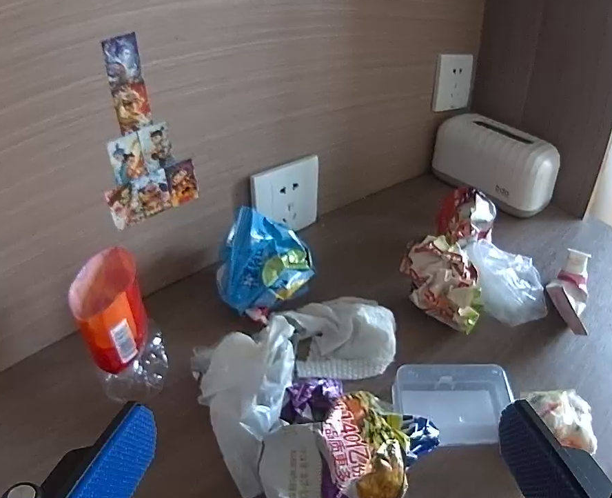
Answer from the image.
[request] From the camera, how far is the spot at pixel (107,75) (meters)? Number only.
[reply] 0.281
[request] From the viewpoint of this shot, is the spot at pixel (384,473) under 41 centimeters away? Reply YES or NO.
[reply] YES
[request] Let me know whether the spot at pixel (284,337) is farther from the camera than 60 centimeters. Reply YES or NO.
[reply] NO
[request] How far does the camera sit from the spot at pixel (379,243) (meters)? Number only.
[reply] 0.471
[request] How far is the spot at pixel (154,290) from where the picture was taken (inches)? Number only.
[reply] 15.9
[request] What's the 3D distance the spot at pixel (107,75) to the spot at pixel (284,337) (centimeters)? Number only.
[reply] 23.6
